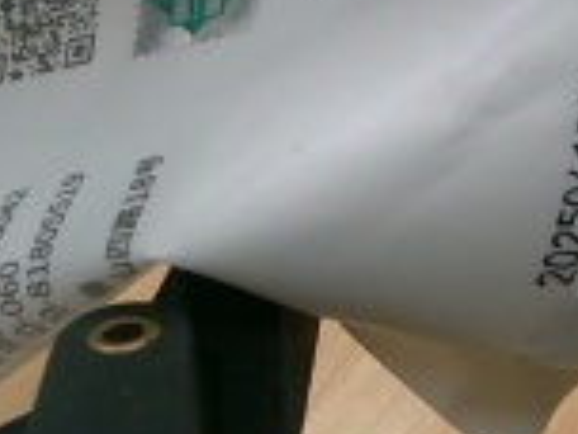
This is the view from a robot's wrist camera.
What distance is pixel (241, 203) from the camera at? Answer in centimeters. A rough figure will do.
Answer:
Roughly 7cm.
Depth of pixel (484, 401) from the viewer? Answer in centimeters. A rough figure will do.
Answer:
That's 9cm.
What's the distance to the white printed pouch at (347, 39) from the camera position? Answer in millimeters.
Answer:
That's 70mm.
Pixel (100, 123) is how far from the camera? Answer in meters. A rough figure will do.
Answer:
Roughly 0.08m from the viewpoint.
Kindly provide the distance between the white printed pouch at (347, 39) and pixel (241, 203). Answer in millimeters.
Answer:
Somewhere around 17mm.
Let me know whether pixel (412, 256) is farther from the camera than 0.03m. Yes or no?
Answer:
yes
